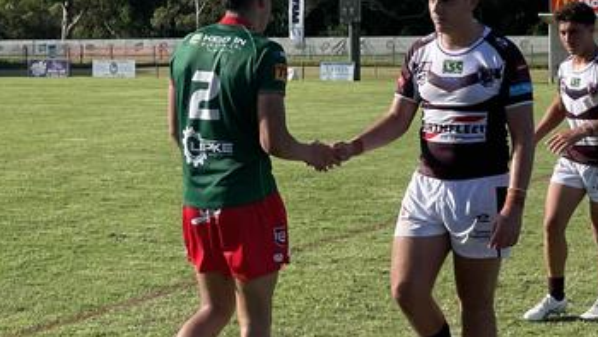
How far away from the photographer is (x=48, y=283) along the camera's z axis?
8.16 meters

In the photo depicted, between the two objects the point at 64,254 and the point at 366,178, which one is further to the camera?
the point at 366,178

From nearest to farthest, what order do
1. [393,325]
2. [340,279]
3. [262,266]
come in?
[262,266] < [393,325] < [340,279]

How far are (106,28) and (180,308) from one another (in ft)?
228

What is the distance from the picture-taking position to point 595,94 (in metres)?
7.32

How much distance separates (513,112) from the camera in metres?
4.89

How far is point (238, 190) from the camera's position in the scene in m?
4.58

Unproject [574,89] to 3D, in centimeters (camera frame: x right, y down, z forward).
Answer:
(182, -52, 744)

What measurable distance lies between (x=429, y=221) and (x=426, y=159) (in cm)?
29

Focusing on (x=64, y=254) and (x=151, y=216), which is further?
(x=151, y=216)

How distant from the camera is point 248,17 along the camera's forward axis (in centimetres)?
464

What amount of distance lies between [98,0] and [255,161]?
7144cm

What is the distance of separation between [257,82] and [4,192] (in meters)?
9.07

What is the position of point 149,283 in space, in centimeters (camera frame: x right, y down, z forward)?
(-112, 86, 824)

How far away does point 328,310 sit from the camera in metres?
7.40

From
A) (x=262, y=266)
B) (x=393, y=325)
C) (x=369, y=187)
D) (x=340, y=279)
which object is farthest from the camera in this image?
(x=369, y=187)

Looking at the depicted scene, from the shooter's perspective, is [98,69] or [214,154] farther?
[98,69]

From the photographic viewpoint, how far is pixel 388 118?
17.6 feet

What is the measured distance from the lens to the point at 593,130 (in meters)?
6.97

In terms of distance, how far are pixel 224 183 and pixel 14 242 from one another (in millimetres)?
5721

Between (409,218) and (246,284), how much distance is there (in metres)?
0.94

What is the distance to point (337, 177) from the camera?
14.7m

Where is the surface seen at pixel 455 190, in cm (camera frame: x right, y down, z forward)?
(69, 10, 497)
